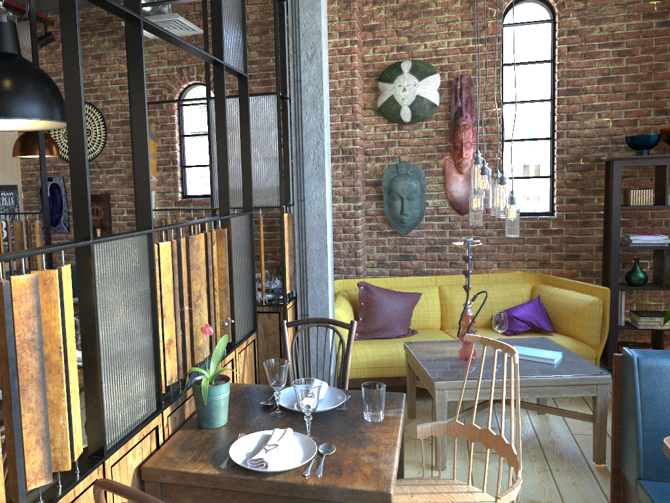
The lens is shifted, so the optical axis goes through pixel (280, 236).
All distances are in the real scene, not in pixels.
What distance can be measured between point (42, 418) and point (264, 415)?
92 centimetres

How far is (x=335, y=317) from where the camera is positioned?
397cm

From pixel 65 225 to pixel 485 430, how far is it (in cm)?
483

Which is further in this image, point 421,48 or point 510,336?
point 421,48

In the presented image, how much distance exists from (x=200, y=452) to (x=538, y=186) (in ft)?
13.0

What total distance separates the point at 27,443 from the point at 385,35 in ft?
14.5

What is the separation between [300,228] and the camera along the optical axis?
3661 mm

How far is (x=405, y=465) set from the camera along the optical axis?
3.16 metres

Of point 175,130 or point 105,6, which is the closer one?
point 105,6

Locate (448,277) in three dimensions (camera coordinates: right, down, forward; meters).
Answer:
(1.38, 0.33, 4.73)

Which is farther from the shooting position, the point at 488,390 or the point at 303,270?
the point at 303,270

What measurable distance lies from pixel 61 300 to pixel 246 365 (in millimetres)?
1474

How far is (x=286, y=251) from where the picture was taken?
3603 mm

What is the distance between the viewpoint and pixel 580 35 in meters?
4.50

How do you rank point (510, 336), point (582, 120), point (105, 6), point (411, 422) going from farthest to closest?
point (582, 120) → point (510, 336) → point (411, 422) → point (105, 6)

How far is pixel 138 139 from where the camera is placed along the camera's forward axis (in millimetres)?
1830

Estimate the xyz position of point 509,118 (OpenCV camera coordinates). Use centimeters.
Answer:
(191, -98, 480)

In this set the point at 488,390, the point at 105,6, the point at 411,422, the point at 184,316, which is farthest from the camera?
the point at 411,422

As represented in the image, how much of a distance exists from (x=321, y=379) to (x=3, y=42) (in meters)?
2.60

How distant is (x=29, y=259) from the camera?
12.9 feet

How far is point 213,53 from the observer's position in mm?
2496

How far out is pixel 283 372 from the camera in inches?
80.7

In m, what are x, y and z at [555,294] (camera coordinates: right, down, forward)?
(2.08, 0.43, 4.34)
